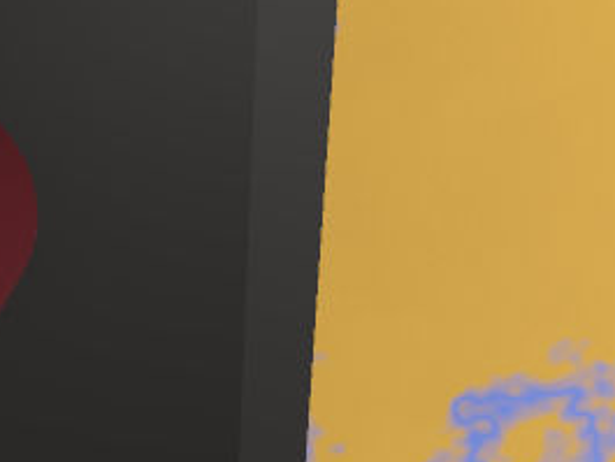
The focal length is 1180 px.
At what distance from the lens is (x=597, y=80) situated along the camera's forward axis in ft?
0.554

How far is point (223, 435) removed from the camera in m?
0.186

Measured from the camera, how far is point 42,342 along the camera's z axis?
0.591ft

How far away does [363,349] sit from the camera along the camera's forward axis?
18.4cm

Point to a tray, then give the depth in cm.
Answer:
[112, 312], 17.8 cm

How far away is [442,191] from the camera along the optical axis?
0.175 meters
